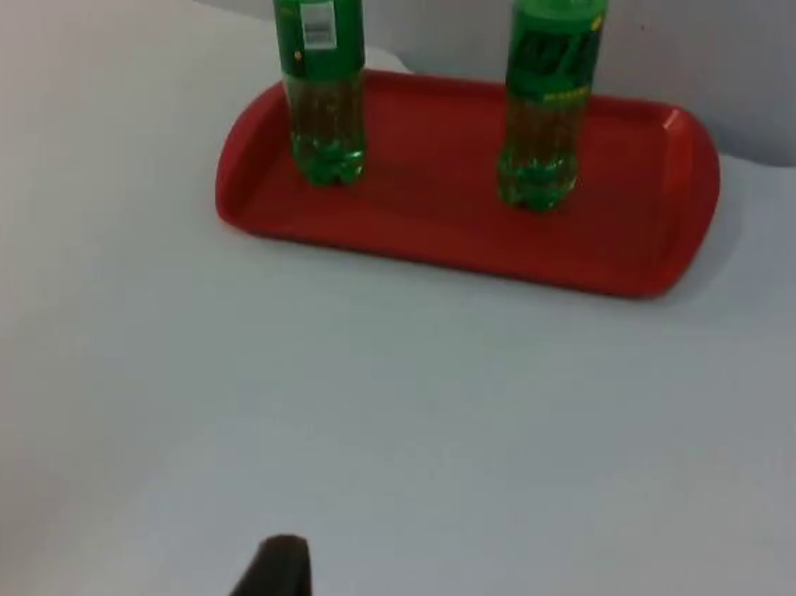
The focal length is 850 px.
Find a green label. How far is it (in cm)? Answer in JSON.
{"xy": [552, 63], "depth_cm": 58.0}
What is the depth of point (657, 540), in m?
0.46
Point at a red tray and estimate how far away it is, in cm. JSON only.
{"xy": [626, 233], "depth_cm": 64.7}
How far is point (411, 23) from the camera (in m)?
0.83
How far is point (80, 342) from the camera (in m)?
0.59
